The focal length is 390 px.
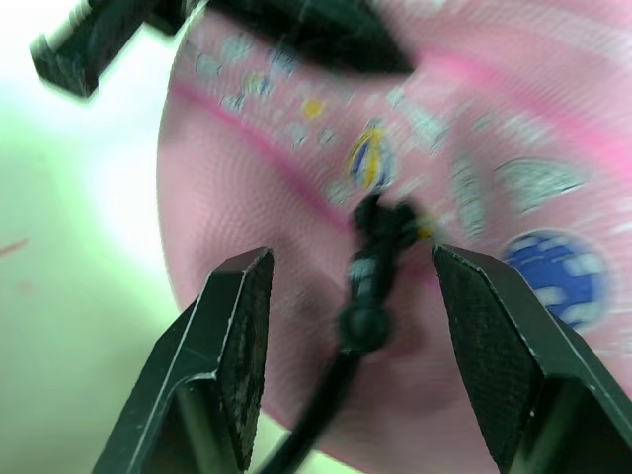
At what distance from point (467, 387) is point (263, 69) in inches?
4.30

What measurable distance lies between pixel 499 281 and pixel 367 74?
81 mm

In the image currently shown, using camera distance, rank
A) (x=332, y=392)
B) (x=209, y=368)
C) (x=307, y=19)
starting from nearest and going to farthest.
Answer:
(x=209, y=368)
(x=332, y=392)
(x=307, y=19)

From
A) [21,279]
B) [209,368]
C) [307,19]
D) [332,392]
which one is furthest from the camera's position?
[21,279]

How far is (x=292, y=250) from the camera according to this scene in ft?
0.405

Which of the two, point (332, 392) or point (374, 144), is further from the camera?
point (374, 144)

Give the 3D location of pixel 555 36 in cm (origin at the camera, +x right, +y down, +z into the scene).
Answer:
(6.4, -5.3, 10.2)

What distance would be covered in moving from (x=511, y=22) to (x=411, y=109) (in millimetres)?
35

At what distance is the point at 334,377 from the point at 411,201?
2.28 inches

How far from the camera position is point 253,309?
0.076 m

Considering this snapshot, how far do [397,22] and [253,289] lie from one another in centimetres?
9.4

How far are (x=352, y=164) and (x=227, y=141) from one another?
0.041 meters

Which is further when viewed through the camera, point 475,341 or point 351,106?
point 351,106

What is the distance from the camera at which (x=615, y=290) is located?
0.092 metres

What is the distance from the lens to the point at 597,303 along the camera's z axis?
3.67 inches

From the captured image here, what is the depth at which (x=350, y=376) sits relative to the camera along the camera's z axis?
0.315 ft

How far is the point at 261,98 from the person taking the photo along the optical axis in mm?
127

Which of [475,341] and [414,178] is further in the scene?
[414,178]

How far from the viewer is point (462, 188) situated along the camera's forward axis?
11.5 cm

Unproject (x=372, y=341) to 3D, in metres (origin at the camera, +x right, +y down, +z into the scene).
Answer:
(0.014, 0.026, 0.093)

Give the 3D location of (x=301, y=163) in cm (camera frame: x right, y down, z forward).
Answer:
(-0.5, -2.3, 12.6)

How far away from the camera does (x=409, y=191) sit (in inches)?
4.80

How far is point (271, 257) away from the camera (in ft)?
0.347
